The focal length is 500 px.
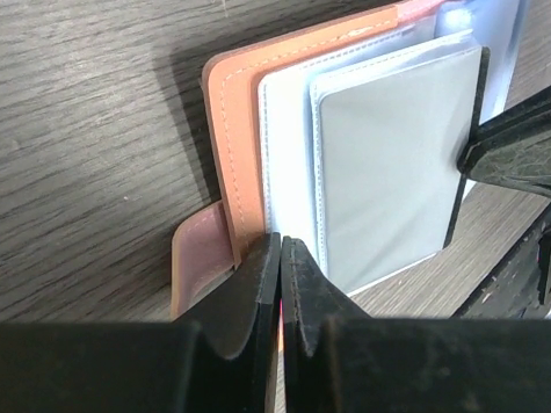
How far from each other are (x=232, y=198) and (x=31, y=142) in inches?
1.97

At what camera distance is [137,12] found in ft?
0.351

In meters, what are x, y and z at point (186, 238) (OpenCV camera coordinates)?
(-0.023, 0.008, 0.131)

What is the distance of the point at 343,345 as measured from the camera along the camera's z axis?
0.039 m

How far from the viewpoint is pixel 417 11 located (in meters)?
0.142

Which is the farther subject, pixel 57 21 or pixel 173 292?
pixel 173 292

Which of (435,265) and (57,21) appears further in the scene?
(435,265)

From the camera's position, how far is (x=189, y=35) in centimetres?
11.8

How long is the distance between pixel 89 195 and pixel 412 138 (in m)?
0.092

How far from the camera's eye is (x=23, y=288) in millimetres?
106

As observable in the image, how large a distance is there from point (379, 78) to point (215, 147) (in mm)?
48

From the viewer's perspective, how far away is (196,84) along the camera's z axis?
4.83 inches

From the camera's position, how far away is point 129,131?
0.373ft

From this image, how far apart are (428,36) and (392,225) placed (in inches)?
2.40

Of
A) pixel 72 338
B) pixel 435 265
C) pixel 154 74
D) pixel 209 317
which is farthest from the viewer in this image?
pixel 435 265

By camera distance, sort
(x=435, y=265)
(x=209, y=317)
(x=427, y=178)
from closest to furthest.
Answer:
1. (x=209, y=317)
2. (x=427, y=178)
3. (x=435, y=265)

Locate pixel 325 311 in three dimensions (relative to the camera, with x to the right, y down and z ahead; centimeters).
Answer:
(0.9, 1.8, 8.9)

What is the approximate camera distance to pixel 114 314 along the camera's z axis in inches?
4.89

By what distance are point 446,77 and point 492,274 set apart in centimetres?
22.0

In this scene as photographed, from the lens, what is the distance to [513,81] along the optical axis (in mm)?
262

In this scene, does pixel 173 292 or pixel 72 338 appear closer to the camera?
pixel 72 338

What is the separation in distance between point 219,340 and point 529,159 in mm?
125

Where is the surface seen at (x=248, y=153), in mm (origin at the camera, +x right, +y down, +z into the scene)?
(-7, -14, 128)
